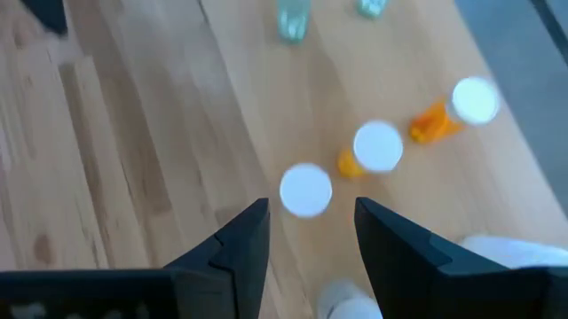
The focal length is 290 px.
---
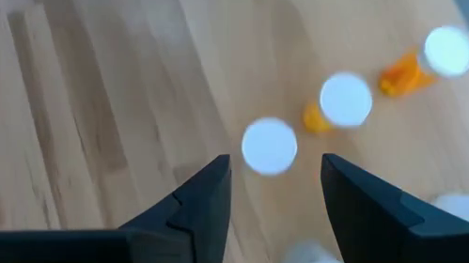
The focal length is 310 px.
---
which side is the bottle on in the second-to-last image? Right
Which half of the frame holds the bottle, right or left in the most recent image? Right
